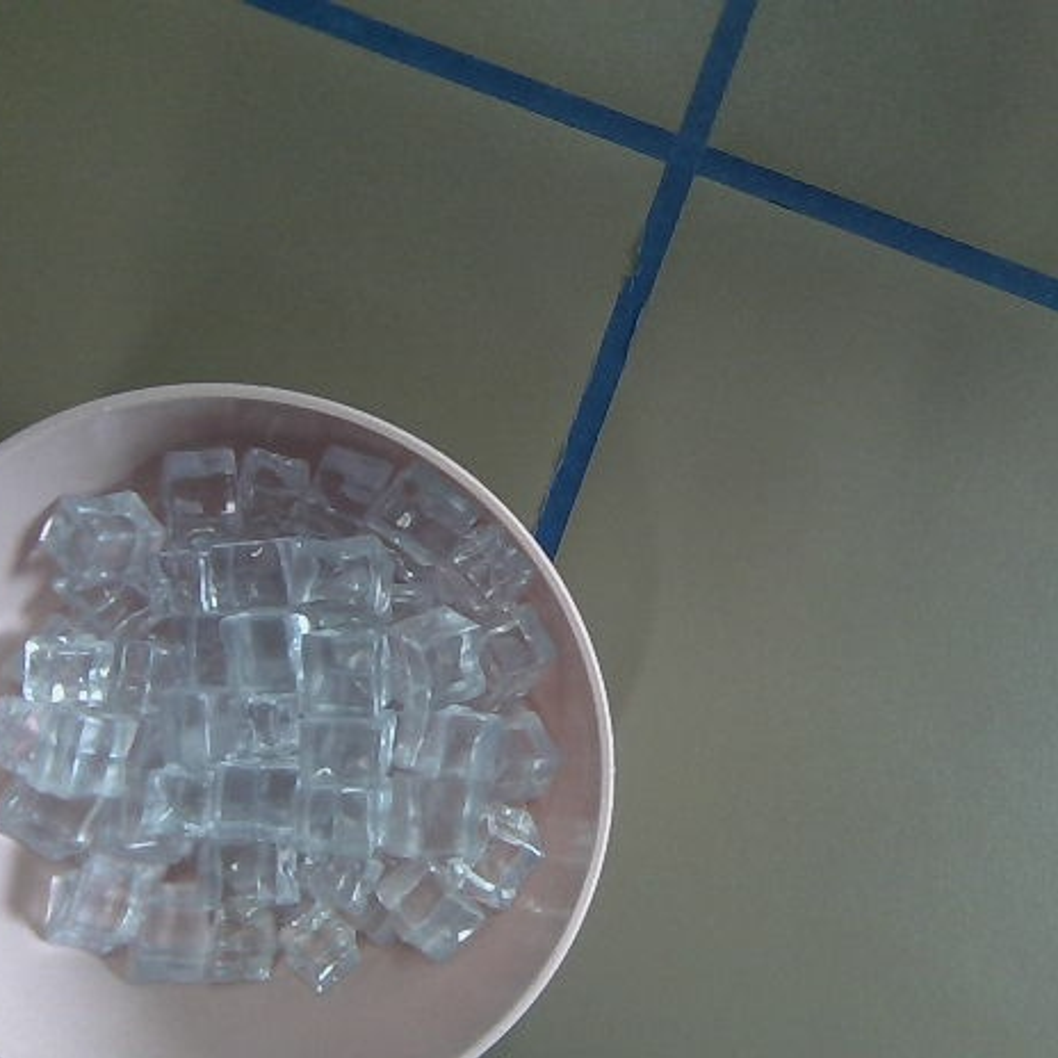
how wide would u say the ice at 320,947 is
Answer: About 2.4 cm
